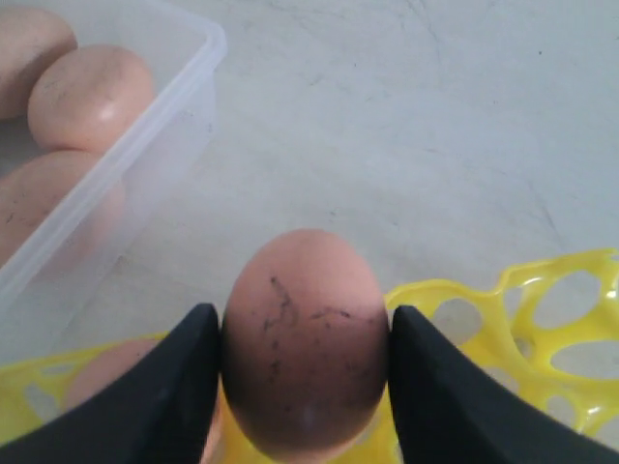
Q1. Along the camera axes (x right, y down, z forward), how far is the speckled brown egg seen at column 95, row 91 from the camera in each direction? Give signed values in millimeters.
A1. -84, -48, 190

